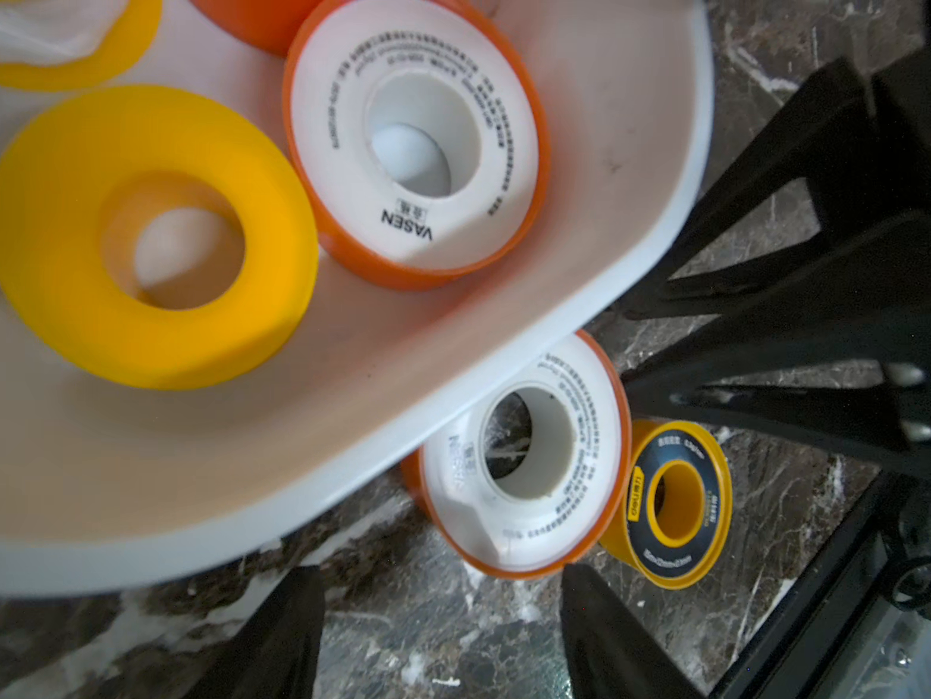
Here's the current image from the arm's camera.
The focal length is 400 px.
[request] Which side should I shove the orange spool at (267, 25) from, right or left, so it slides out of the frame across the closer side edge?
[reply] Right
[request] If the orange spool at (267, 25) were pushed sideways toward the image's nearest edge, would it go left or right?
[reply] Left
[request] To push the plain yellow spool at (132, 152) aside, should the gripper travel along the left or right part of the frame?
[reply] Left
[request] Hit the plain yellow spool at (132, 152) sideways toward the nearest side edge of the frame. Which way is that, left or right?
[reply] Left
